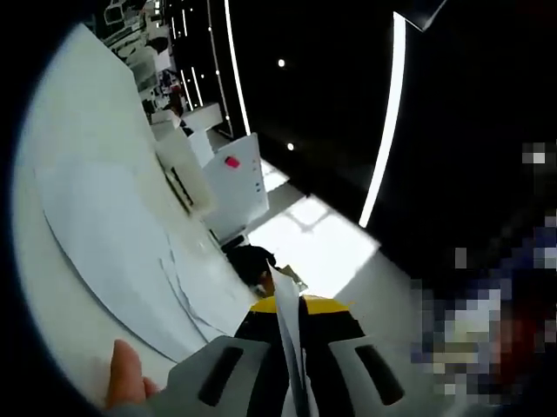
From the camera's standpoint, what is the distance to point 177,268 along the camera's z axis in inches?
8.46

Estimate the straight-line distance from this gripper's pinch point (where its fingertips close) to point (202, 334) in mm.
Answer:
127

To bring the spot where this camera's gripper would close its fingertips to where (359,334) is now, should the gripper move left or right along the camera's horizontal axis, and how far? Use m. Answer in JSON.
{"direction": "right", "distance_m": 0.030}

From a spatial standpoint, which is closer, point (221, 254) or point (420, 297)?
point (221, 254)

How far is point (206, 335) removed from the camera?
151mm

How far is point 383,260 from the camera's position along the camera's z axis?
9.202 ft

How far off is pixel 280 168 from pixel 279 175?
0.617ft

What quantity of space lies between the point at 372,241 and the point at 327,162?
66.00 inches

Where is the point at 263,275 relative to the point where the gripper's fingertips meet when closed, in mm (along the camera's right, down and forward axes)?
(-274, 561, 1486)

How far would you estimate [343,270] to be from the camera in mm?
2708

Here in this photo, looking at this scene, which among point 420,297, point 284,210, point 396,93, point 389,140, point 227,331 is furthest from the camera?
point 284,210

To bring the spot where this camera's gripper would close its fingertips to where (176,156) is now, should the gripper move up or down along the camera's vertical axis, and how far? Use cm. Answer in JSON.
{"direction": "up", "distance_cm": 26.4}

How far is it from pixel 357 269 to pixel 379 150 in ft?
6.041

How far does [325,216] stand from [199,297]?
3.406 metres

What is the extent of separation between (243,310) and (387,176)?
265.1 centimetres

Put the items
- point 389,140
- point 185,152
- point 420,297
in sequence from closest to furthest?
point 185,152
point 389,140
point 420,297

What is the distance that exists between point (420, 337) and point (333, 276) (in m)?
1.826

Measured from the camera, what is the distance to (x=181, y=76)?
4.628m

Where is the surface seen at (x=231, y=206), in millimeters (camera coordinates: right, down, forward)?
(-525, -31, 1491)

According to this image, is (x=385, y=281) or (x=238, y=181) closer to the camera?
(x=238, y=181)

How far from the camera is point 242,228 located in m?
1.781

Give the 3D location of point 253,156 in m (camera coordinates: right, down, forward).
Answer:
(-0.297, -0.402, 1.322)

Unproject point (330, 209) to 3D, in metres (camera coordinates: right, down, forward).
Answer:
(0.756, -0.005, 3.671)

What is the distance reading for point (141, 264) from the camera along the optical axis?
0.122 meters

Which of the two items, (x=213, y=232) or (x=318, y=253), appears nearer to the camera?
(x=213, y=232)

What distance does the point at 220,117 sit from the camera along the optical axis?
5107 millimetres

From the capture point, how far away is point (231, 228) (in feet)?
5.459
